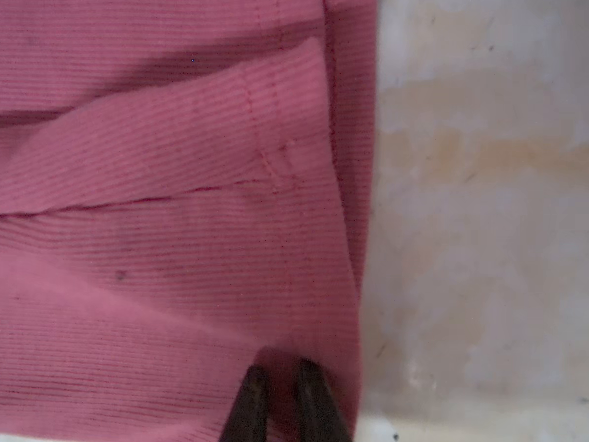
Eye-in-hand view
the spot at pixel 86,430 depth - 4.1 inches
camera range to the spot at pixel 164,55 - 3.4 inches
closer: the spot at pixel 181,111 or the spot at pixel 429,428 - The spot at pixel 181,111
the spot at pixel 565,318 depth estimate - 3.9 inches
